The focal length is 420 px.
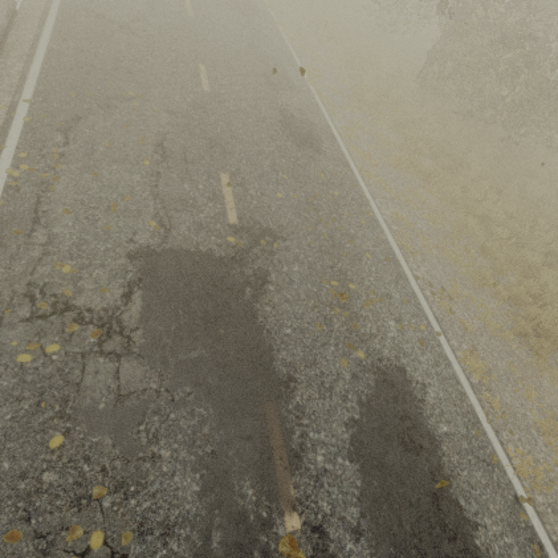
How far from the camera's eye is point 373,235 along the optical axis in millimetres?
9168

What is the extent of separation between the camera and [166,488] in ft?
15.9

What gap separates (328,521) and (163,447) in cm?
208

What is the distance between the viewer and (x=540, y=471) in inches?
261

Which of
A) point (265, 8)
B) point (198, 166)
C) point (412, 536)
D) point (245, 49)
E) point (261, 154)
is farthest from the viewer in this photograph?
point (265, 8)

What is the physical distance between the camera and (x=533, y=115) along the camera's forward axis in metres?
13.4

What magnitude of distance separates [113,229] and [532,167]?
15255 mm

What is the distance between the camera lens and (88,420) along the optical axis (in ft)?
16.8

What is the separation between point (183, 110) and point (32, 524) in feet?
27.4

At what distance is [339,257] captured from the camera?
8.25 meters

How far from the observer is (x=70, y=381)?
537 centimetres

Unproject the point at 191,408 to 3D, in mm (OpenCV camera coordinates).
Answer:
(-1050, 1592, 5487)

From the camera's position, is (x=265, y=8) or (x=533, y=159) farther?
(x=265, y=8)

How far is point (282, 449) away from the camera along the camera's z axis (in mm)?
5439

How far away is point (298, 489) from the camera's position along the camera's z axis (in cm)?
519

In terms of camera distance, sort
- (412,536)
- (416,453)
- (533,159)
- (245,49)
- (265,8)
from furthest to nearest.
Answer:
(265,8) > (533,159) > (245,49) > (416,453) > (412,536)

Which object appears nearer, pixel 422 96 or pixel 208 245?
pixel 208 245

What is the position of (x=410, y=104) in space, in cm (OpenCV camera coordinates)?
(518, -689, 1588)

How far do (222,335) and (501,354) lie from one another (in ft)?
18.5

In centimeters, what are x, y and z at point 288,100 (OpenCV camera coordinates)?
(31, -527, 1225)

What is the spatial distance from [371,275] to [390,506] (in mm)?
4143

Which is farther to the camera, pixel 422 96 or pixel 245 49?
pixel 422 96

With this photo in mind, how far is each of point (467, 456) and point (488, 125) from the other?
14.9 meters
